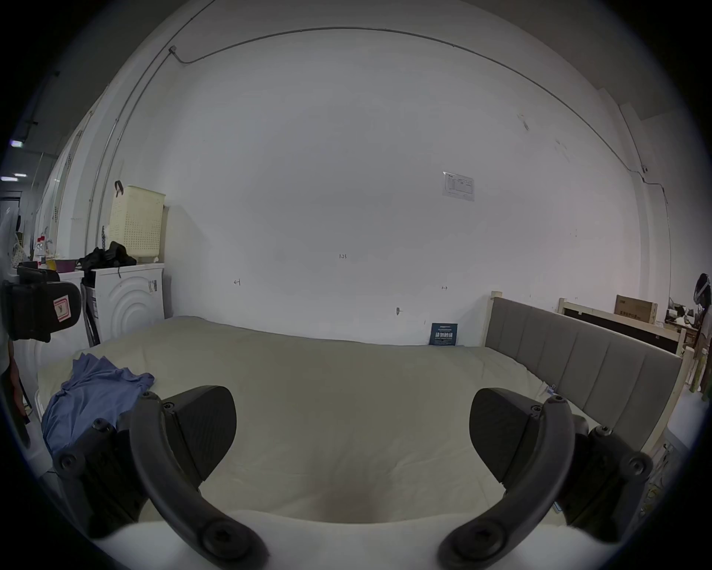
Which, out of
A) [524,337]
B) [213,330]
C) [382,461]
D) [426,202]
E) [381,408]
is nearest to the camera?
[382,461]

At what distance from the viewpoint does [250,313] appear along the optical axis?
1188 millimetres

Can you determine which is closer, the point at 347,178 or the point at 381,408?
the point at 381,408

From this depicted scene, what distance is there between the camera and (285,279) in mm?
1170

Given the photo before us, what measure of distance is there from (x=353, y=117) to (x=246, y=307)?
4.508 ft

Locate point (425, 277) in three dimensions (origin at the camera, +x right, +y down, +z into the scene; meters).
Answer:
(0.405, -0.047, 1.181)

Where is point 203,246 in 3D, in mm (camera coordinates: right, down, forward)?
(-1011, -257, 1144)

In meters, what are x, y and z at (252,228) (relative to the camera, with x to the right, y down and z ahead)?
(-0.618, -0.344, 1.137)

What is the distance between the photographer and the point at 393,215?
3.741 ft

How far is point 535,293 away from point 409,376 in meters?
1.237

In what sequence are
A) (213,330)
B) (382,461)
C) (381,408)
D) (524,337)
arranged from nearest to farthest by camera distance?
(382,461) → (381,408) → (524,337) → (213,330)

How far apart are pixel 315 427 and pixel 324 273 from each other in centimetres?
83.2

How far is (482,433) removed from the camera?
70 millimetres

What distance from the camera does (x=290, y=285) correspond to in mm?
1175

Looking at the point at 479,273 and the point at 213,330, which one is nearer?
the point at 213,330

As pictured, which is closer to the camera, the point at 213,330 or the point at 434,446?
the point at 434,446

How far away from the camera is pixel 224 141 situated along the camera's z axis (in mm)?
1057

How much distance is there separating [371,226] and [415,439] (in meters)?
1.016

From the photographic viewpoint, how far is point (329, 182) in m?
1.113

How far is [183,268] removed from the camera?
3.795ft

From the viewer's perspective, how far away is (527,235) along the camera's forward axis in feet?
3.781

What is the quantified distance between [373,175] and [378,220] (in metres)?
0.275

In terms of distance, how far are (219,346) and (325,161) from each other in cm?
114.1
